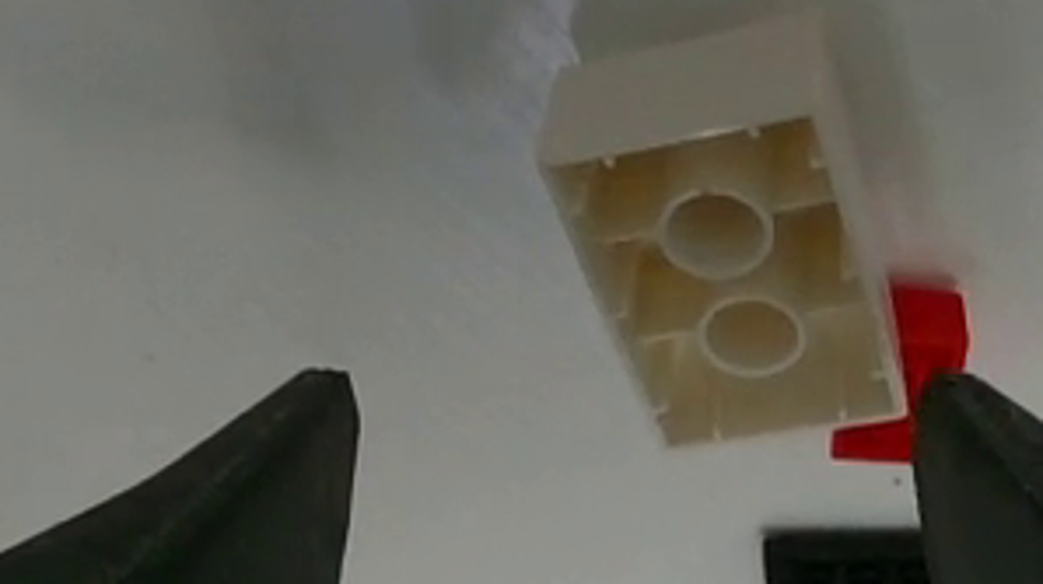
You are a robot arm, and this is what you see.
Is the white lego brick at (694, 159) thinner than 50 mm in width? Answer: yes
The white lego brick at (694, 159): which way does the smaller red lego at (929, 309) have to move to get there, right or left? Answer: left
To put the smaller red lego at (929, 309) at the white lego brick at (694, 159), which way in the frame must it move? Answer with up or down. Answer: up
